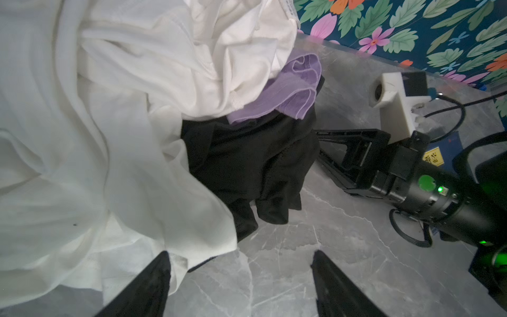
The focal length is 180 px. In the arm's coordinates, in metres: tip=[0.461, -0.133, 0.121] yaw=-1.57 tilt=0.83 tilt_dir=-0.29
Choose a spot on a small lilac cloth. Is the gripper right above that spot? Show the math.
Small lilac cloth: at (291, 93)
Going straight down, the gripper lands at: (223, 250)
Gap right in the image ≈ 0.045 m
Gap up in the image ≈ 0.114 m
Image right, in the arm's axes = (cos(yaw), sin(yaw)) = (cos(-1.57), sin(-1.57)) = (0.001, -1.000)
Image up, in the arm's axes = (-sin(yaw), cos(yaw)) = (1.000, 0.001)
Move = gap right · image right + gap up · image up = 0.045 · (0.001, -1.000) + 0.114 · (1.000, 0.001) = (0.114, -0.045) m
New position = tip + move = (0.461, -0.133) + (0.114, -0.045) = (0.575, -0.178) m
Length of the move = √(0.114² + (-0.045)²) = 0.123 m
Lined up (within 0.02 m)? 0.123 ≥ 0.02, so no
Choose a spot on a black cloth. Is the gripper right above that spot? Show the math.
Black cloth: at (246, 159)
Going straight down, the gripper lands at: (223, 250)
Gap right in the image ≈ 0.016 m
Gap up in the image ≈ 0.067 m
Image right, in the arm's axes = (cos(yaw), sin(yaw)) = (cos(-1.57), sin(-1.57)) = (0.001, -1.000)
Image up, in the arm's axes = (-sin(yaw), cos(yaw)) = (1.000, 0.001)
Move = gap right · image right + gap up · image up = 0.016 · (0.001, -1.000) + 0.067 · (1.000, 0.001) = (0.067, -0.016) m
New position = tip + move = (0.461, -0.133) + (0.067, -0.016) = (0.528, -0.149) m
Length of the move = √(0.067² + (-0.016)²) = 0.069 m
Lined up (within 0.02 m)? 0.069 ≥ 0.02, so no
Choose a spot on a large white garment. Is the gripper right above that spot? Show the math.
Large white garment: at (109, 109)
Going straight down, the gripper lands at: (223, 250)
Gap right in the image ≈ -0.082 m
Gap up in the image ≈ 0.084 m
Image right, in the arm's axes = (cos(yaw), sin(yaw)) = (cos(-1.57), sin(-1.57)) = (0.001, -1.000)
Image up, in the arm's axes = (-sin(yaw), cos(yaw)) = (1.000, 0.001)
Move = gap right · image right + gap up · image up = -0.082 · (0.001, -1.000) + 0.084 · (1.000, 0.001) = (0.084, 0.082) m
New position = tip + move = (0.461, -0.133) + (0.084, 0.082) = (0.545, -0.051) m
Length of the move = √(0.084² + 0.082²) = 0.117 m
Lined up (within 0.02 m)? 0.117 ≥ 0.02, so no
